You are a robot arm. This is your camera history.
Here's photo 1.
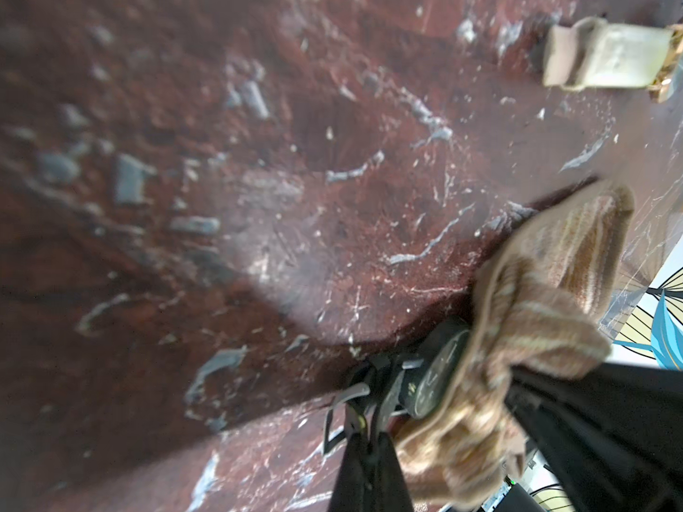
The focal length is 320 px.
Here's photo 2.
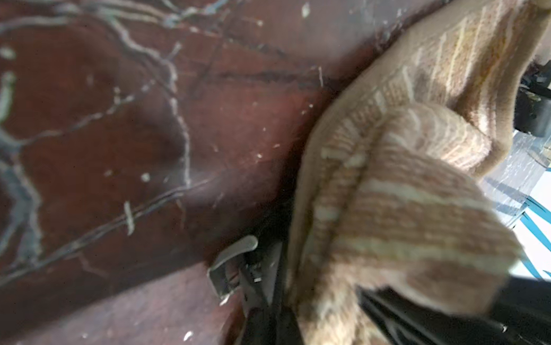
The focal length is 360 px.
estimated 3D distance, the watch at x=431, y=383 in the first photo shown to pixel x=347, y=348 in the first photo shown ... 4 cm
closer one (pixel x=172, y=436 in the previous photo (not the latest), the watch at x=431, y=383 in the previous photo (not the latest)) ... pixel x=172, y=436 in the previous photo (not the latest)
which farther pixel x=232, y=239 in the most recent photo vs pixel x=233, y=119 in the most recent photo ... pixel x=232, y=239 in the most recent photo
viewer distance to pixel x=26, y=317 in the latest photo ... 8 cm
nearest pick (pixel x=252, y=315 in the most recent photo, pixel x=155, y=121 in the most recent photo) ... pixel x=155, y=121 in the most recent photo
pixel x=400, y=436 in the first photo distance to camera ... 13 cm
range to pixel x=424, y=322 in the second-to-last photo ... 12 cm
